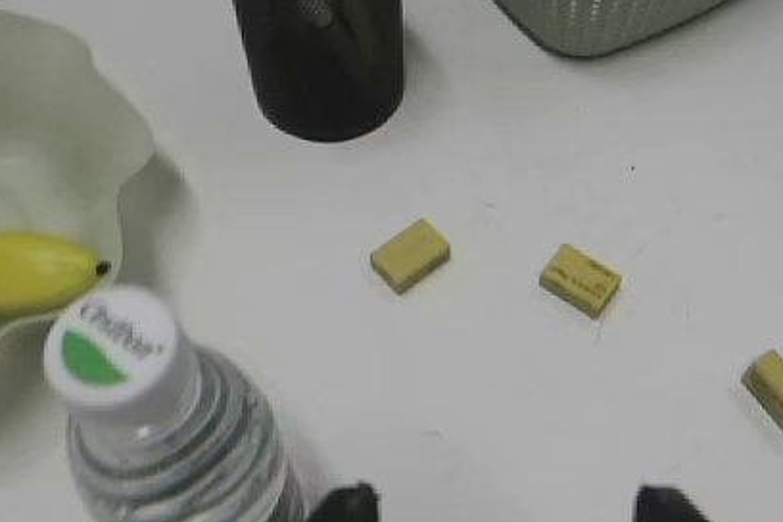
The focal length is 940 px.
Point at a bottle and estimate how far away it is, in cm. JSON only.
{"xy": [175, 461], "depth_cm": 24.7}
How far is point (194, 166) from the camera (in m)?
0.461
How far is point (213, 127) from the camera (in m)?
0.473
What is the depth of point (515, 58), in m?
0.506
